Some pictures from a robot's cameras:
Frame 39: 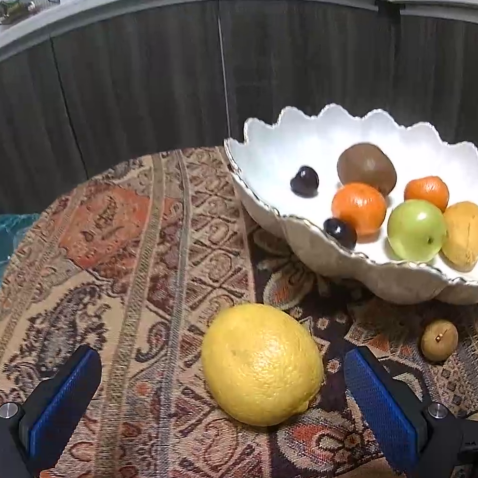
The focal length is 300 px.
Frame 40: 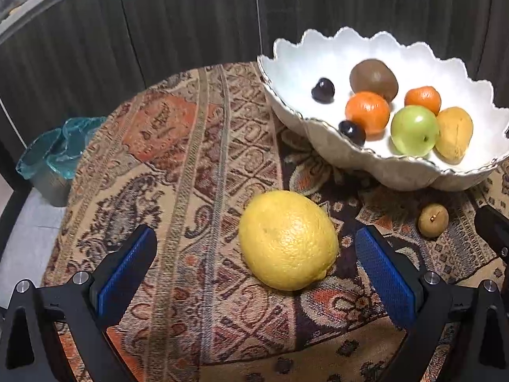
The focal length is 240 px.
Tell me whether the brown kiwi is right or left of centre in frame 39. right
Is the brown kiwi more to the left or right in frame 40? right
